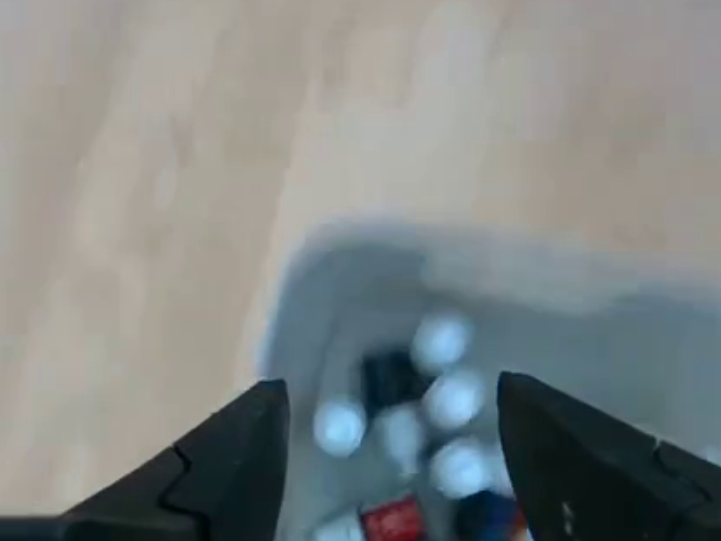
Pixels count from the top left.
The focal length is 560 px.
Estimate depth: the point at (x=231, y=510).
Somewhere near 6.7 centimeters.
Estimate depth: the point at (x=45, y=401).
Somewhere near 22.2 centimeters.
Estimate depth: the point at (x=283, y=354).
Somewhere near 21.8 centimeters.
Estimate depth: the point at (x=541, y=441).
Somewhere near 8.8 centimeters.
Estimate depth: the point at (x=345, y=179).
Somewhere near 23.3 centimeters.
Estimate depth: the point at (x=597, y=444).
Somewhere near 7.5 centimeters.
